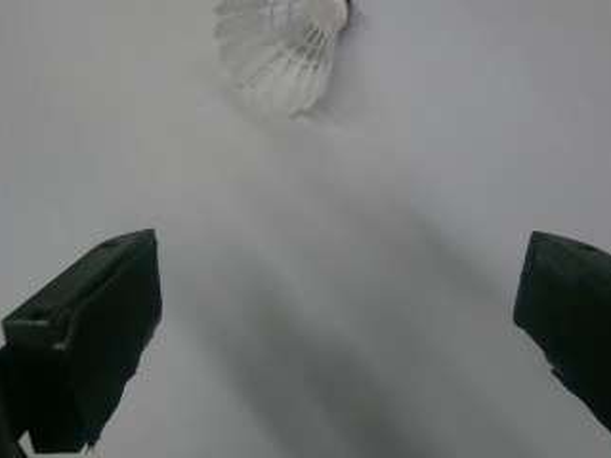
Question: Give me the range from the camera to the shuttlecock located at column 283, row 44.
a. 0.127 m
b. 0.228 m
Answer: b. 0.228 m

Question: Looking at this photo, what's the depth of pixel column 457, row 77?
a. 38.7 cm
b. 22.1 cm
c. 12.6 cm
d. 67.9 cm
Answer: b. 22.1 cm

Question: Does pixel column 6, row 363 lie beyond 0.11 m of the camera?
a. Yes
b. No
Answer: b. No

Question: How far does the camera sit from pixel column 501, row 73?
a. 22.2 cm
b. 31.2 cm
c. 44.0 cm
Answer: a. 22.2 cm

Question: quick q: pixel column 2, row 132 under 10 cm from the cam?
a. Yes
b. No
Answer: b. No

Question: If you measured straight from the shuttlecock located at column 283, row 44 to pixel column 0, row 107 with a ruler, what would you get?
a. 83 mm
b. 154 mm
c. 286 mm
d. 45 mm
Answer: b. 154 mm

